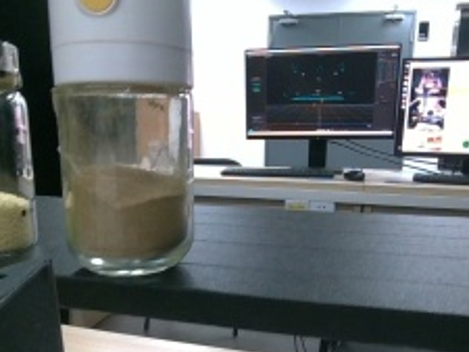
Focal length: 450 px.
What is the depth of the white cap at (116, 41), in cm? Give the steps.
Real size ≈ 5.5 cm
Edges: (51, 41), (190, 41)
Apparent size = 190 - 51 = 139 px
Distance = focal length × real size / apparent size = 450 × 5.5 / 139 = 17.8 cm
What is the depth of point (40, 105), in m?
1.381
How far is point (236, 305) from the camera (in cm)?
18.3
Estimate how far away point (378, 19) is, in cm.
387.9
